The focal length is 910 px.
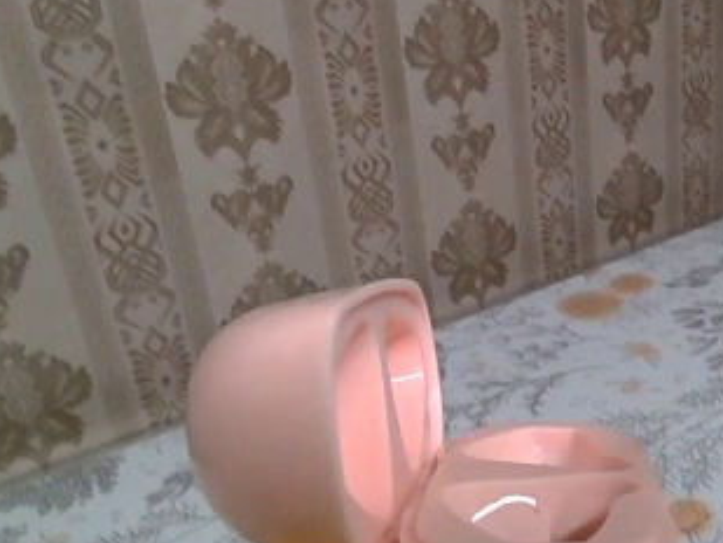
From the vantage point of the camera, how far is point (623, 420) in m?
0.441

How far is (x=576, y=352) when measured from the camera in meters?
0.512

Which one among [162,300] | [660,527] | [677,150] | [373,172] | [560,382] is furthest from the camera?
[677,150]

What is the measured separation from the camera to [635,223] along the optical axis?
672mm

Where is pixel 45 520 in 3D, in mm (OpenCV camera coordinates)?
(-142, 115, 445)

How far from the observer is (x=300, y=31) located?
516 mm

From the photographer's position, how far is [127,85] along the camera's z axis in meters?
0.485

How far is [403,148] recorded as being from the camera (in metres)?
0.566

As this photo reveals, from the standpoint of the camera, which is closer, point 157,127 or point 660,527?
point 660,527

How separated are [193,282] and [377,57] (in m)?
0.166

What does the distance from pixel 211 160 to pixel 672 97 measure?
347 millimetres

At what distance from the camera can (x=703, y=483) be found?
0.385 meters

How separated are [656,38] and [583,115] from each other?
82 millimetres

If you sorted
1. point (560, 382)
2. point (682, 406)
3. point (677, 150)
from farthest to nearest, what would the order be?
point (677, 150) > point (560, 382) > point (682, 406)

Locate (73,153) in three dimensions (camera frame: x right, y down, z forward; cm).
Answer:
(-14.0, -5.8, 48.3)

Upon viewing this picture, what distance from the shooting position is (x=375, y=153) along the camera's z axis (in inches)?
21.94

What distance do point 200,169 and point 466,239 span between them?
0.184 m

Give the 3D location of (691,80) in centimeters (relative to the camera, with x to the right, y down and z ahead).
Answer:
(24.7, -14.4, 65.9)

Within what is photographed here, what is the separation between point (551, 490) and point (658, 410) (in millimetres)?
394

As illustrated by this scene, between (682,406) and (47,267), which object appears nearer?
(682,406)

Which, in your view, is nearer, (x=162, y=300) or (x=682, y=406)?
(x=682, y=406)

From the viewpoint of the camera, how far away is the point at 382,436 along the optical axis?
82mm

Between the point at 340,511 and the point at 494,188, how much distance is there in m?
0.548
